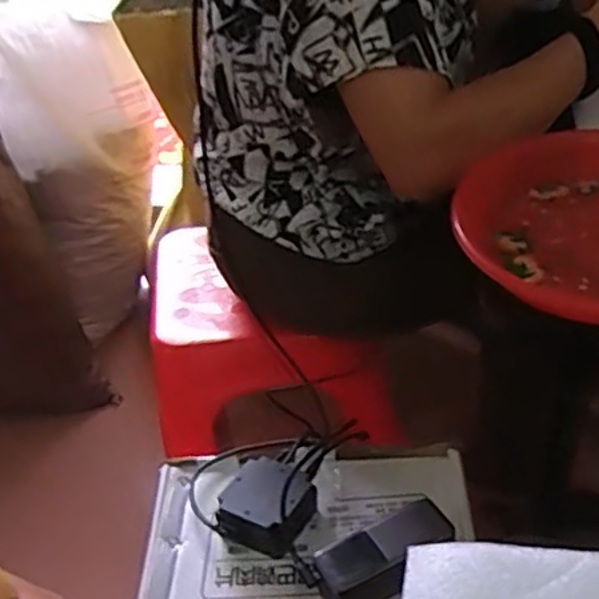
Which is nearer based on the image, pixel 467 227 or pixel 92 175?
pixel 467 227

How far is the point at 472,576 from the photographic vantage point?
0.341 meters

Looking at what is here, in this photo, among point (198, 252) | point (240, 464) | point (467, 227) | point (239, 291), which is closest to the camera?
point (467, 227)

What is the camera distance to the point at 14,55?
141.4 cm

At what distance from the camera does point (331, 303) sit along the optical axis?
2.872 ft

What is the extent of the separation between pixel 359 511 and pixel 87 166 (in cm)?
97.1

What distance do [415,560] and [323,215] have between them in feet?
1.635

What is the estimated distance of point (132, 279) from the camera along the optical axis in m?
1.634

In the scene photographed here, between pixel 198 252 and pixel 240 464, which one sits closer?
pixel 240 464

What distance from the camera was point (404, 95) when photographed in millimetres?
651

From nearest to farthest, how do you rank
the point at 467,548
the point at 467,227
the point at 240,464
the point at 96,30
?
the point at 467,548 < the point at 467,227 < the point at 240,464 < the point at 96,30

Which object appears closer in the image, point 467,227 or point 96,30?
point 467,227

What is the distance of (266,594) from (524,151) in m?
0.459

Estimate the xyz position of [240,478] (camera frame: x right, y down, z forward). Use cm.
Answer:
(-5.8, 18.1, 75.6)

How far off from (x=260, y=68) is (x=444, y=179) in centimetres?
20.0

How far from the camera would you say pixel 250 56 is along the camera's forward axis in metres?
0.750

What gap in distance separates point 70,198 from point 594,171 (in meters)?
1.094

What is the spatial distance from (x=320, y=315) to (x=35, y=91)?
0.815 metres

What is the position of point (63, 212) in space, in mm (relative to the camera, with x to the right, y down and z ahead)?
(-421, -147, 1507)

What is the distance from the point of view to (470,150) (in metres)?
0.654

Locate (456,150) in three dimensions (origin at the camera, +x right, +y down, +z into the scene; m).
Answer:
(0.137, -0.125, 0.657)

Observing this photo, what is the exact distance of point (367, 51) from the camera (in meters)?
0.643

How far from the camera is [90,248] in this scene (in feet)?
5.128
